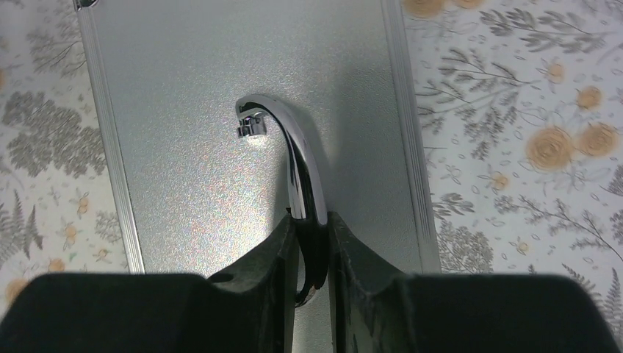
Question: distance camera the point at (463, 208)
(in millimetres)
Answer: roughly 302 millimetres

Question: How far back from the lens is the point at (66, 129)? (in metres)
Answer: roughly 0.34 metres

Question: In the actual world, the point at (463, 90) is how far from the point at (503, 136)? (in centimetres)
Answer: roughly 6 centimetres

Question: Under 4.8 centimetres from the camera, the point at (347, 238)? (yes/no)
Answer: no

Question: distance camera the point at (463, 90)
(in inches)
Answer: roughly 12 inches

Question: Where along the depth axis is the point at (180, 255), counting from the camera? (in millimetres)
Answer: roughly 158 millimetres

